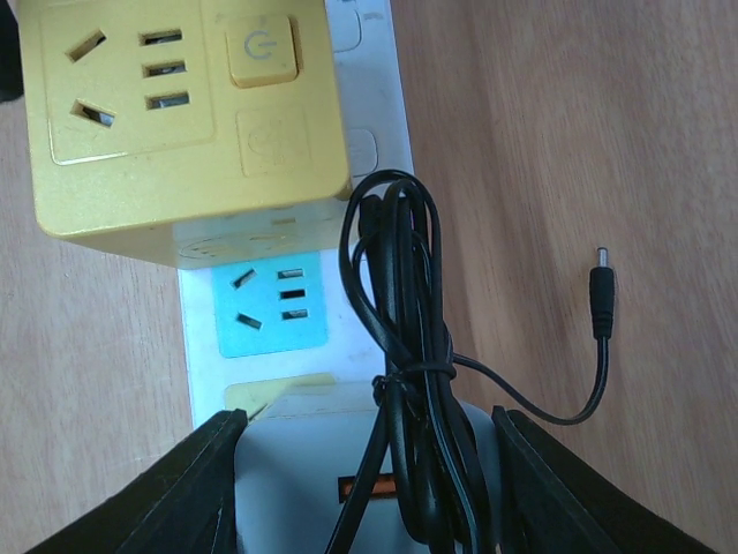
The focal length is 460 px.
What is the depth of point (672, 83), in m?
0.176
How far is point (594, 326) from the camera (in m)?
0.165
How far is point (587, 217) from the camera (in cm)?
17.2
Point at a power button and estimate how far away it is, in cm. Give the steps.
Location: (260, 40)
Edges: (228, 55), (293, 46)
Size in the image = sqrt((293 - 228)^2 + (55 - 46)^2) = 66 px
True size: about 1.2 cm
Depth = focal length * true size / size in the image = 460 * 1.2 / 66 = 8.4 cm
